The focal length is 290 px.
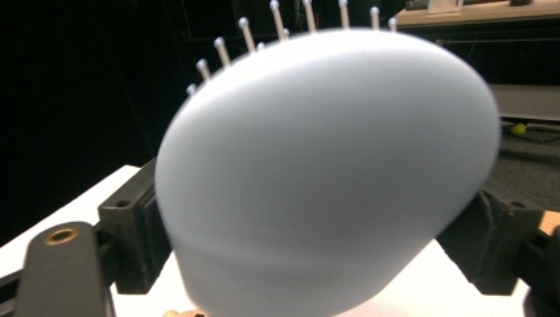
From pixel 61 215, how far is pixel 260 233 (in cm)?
44.3

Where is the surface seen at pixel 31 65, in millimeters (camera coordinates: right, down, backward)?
(-763, -285, -875)

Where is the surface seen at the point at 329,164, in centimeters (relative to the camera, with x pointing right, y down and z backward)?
(1.0, 0.1, -5.9)

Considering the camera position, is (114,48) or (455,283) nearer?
(455,283)

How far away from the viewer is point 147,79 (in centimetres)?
128.7

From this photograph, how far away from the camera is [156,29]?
1251mm

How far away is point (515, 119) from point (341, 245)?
203.5 cm

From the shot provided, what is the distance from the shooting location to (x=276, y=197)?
63mm

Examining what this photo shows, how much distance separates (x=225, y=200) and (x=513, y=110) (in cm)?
162.2

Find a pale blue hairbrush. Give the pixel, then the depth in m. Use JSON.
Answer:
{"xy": [330, 172], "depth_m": 0.060}

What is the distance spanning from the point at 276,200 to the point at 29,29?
116.7 cm

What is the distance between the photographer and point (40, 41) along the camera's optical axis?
0.893 m

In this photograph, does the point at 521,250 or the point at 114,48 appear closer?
the point at 521,250

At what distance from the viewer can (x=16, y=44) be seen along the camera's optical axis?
835mm

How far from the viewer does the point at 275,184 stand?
0.200 feet

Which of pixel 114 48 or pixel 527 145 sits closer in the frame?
pixel 114 48

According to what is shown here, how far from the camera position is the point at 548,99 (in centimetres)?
119.1

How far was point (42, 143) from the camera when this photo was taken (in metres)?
0.928
